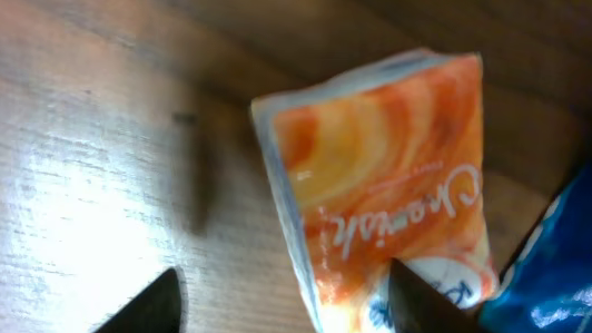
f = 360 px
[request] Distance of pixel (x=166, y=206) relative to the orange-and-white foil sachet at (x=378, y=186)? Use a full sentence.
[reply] Pixel (x=166, y=206) lies at a distance from the orange-and-white foil sachet at (x=378, y=186) of about 6.0cm.
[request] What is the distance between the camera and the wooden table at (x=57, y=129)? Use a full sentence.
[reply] As far as I can tell, the wooden table at (x=57, y=129) is 9.1cm from the camera.
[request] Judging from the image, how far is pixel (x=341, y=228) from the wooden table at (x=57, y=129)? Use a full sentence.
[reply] A string stretched from pixel (x=341, y=228) to the wooden table at (x=57, y=129) would measure 7.8cm.
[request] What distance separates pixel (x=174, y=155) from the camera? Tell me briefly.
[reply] Along the camera's viewing axis, pixel (x=174, y=155) is 10.0cm out.
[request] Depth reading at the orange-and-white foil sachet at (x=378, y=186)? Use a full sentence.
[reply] The camera's distance to the orange-and-white foil sachet at (x=378, y=186) comes out to 8.9cm.
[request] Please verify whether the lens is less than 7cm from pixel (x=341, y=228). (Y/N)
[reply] N
